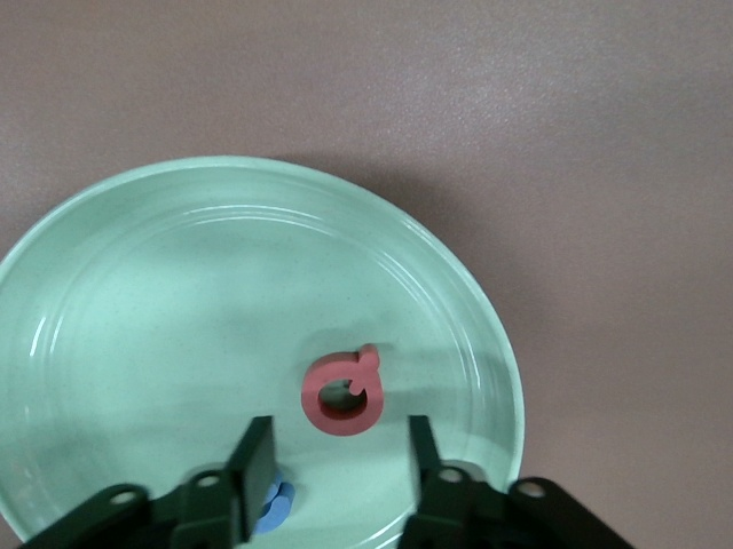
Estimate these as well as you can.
### Depth to the pale green plate at (172, 296), please. I need it in millimetres. No need to be exact. Use a full sentence.
The camera is separated from the pale green plate at (172, 296) by 165 millimeters.

### Report the point-to-point distance between pixel (613, 271) and the pale green plate at (172, 296). I need it in millimetres. No need to be exact. Use a full sentence.
In the real scene, pixel (613, 271) and the pale green plate at (172, 296) are separated by 165 millimeters, point to point.

### Say which is nearer to the lens: pixel (142, 391) or pixel (7, 301). Use a full sentence.
Looking at pixel (142, 391) and pixel (7, 301), the camera sits closer to pixel (7, 301).

### I want to know how far the pinkish red letter at (340, 394) is from the camera. I need it in millimetres. No need to be exact. Use a full sentence.
The camera is separated from the pinkish red letter at (340, 394) by 175 millimeters.

